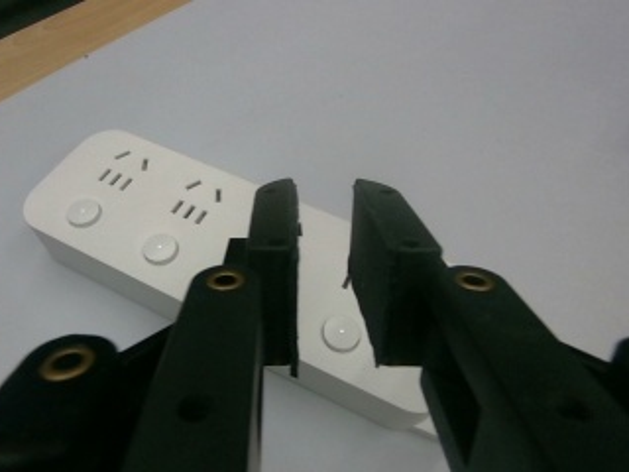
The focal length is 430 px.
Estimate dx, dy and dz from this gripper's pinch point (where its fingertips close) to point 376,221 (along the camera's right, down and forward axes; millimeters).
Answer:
(9, -5, -17)

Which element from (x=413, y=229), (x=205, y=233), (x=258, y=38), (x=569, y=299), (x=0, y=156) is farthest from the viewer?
(x=258, y=38)

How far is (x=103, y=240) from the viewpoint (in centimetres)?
18.3

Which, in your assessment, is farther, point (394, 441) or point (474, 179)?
point (474, 179)

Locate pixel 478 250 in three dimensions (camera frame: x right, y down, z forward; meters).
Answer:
(0.087, 0.008, 0.231)

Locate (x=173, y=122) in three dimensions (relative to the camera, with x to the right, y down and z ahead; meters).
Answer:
(-0.090, -0.072, 0.268)

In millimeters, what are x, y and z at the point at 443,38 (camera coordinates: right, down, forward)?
(100, -154, 336)

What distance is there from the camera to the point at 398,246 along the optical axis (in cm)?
8.5

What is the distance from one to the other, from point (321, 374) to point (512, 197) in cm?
16.0

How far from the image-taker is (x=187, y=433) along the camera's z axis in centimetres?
4.9

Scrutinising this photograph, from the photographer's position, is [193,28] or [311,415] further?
[193,28]

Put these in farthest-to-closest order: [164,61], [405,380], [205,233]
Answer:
[164,61] → [205,233] → [405,380]

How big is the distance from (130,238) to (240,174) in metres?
0.084

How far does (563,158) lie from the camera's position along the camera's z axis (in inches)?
10.70

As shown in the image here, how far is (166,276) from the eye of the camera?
176 mm

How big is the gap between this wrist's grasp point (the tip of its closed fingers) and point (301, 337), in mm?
67

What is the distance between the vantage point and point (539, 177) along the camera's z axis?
0.262 m

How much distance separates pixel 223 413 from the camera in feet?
0.171

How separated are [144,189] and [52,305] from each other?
72mm

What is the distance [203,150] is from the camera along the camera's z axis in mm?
257

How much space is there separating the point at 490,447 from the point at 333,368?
10.5 centimetres

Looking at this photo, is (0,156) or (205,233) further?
(0,156)

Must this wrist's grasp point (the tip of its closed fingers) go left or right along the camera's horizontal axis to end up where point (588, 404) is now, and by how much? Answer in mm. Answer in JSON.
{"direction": "right", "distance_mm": 30}

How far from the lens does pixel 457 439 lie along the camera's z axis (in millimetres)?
70

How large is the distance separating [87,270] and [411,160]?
19.0cm

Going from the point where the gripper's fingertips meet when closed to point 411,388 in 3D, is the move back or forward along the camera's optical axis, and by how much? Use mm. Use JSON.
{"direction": "forward", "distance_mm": 47}

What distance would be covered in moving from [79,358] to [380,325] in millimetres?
57
